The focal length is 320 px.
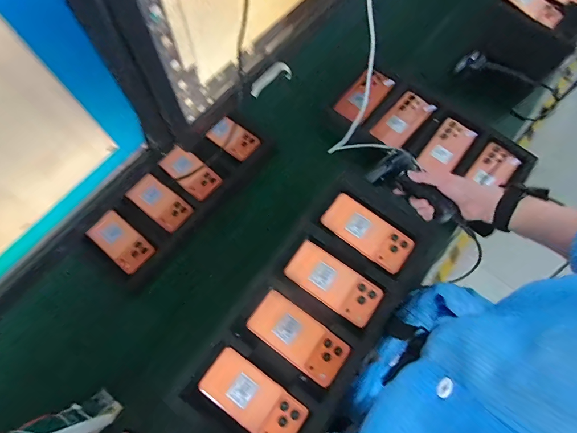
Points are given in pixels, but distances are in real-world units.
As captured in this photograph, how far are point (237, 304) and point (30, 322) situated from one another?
389 mm

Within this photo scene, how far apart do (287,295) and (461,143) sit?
550 mm

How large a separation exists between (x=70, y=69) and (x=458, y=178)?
1.772 ft

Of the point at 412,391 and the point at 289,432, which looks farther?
the point at 289,432

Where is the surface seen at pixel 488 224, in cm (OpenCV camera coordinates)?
(32.6, 1.3, 52.6)

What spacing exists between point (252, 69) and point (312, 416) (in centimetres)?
49.2

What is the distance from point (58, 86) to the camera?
7.13 inches

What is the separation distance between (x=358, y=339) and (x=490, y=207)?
29.9 centimetres

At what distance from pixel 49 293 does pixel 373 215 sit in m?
0.634

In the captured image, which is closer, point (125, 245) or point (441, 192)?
point (441, 192)

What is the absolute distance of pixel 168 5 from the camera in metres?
0.203

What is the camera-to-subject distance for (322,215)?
60.3 centimetres

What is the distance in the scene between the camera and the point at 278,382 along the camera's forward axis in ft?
1.679

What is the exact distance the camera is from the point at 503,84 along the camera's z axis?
0.805 m

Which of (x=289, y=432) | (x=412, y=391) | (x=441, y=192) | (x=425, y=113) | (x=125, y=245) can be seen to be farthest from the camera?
(x=425, y=113)

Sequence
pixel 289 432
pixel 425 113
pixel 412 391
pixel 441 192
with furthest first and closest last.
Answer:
pixel 425 113 > pixel 441 192 > pixel 289 432 > pixel 412 391

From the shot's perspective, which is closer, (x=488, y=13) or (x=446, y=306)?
(x=446, y=306)

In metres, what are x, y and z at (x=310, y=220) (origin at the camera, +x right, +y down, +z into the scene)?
(0.040, 0.007, 0.594)

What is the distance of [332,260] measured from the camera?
574 millimetres

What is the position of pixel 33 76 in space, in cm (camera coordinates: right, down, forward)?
(-13.1, -7.2, 16.7)

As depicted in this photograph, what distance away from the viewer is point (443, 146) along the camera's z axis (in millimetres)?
761

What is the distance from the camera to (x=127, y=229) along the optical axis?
2.377 ft

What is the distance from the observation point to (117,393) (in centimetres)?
62.8
